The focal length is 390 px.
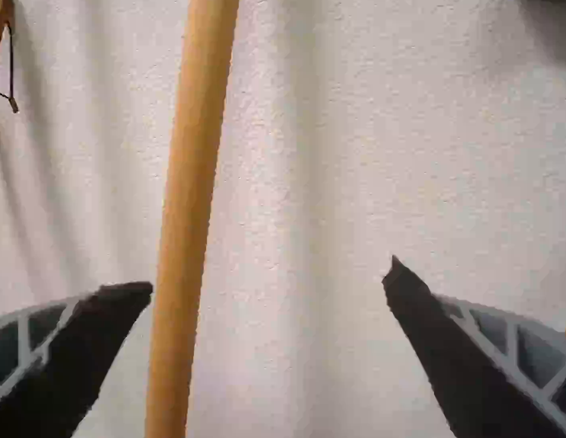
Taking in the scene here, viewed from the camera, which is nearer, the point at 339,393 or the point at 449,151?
the point at 449,151

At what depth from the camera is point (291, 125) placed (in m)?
0.295

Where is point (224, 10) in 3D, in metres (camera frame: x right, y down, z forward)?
(-0.034, -0.123, 0.216)

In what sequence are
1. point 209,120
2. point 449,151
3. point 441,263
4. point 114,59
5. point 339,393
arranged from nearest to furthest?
1. point 209,120
2. point 449,151
3. point 441,263
4. point 114,59
5. point 339,393

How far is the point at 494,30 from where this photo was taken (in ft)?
0.749

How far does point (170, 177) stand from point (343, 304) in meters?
0.187

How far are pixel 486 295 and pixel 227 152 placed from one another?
234 millimetres

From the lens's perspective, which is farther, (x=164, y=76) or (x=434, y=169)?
(x=164, y=76)

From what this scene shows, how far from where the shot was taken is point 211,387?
1.424 feet

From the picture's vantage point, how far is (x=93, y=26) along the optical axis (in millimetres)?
316

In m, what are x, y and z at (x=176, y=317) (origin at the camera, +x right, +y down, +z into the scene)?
(-0.069, 0.066, 0.254)

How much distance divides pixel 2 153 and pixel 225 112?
0.303m

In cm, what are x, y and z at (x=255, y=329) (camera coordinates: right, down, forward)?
(-2.6, 10.7, 38.1)

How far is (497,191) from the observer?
266 mm

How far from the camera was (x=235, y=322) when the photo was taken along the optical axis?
0.386 metres

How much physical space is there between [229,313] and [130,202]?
5.77 inches

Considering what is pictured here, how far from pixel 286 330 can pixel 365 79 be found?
9.20 inches

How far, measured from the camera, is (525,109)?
240mm

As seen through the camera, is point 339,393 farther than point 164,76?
Yes

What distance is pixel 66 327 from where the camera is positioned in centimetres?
7.7

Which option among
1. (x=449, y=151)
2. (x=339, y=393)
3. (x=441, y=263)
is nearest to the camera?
(x=449, y=151)

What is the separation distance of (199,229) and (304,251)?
11.4 centimetres

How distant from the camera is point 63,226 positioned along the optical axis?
1.377ft
